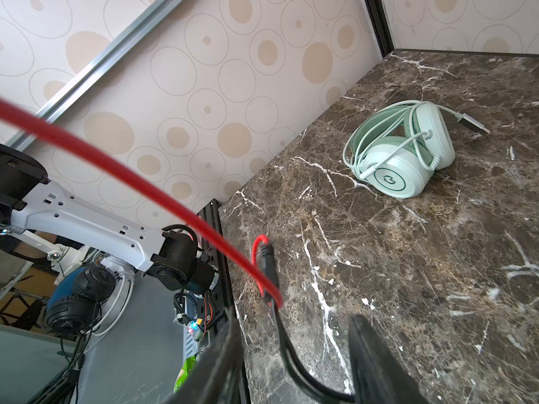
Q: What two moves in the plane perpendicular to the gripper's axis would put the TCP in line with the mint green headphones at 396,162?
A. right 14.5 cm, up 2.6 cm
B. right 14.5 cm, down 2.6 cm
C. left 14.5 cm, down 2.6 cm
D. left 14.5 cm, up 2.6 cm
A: B
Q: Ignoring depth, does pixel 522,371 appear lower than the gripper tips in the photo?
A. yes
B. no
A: A
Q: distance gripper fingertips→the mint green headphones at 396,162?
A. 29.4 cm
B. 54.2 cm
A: A
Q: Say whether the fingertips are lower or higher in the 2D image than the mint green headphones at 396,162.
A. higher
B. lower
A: B
